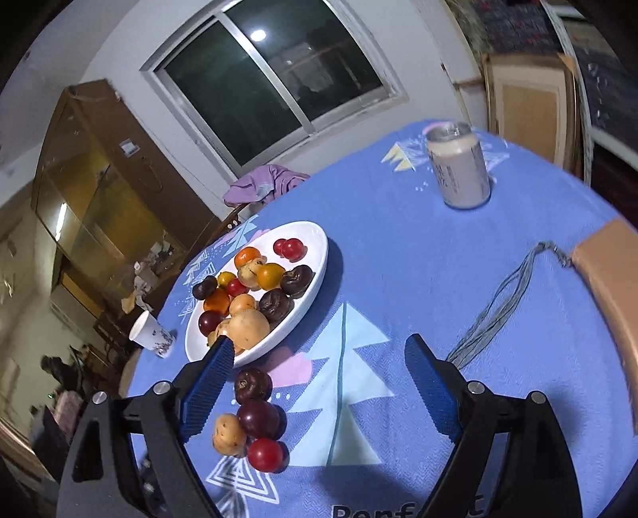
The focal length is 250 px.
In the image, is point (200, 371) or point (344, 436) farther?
point (344, 436)

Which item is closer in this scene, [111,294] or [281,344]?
[281,344]

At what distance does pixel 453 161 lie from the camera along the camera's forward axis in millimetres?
208

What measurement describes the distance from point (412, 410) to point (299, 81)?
1532 millimetres

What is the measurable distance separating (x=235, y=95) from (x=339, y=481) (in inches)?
66.28

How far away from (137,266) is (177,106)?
1.034 m

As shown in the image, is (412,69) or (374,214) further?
(412,69)

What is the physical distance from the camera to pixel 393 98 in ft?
3.527

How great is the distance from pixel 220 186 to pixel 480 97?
169.1 centimetres

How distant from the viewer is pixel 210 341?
0.290 m

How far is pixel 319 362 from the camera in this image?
0.221 meters

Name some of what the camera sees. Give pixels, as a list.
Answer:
- grey cord [494,306]

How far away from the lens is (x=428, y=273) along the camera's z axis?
22.3cm

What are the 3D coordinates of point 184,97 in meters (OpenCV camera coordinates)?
(-0.874, -1.115, 1.092)

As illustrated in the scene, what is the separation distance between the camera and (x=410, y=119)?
110.0 centimetres

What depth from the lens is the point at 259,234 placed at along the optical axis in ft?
1.709

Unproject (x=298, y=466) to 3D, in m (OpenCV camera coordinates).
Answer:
(-0.018, 0.159, 0.153)

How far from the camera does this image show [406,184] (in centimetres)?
34.8
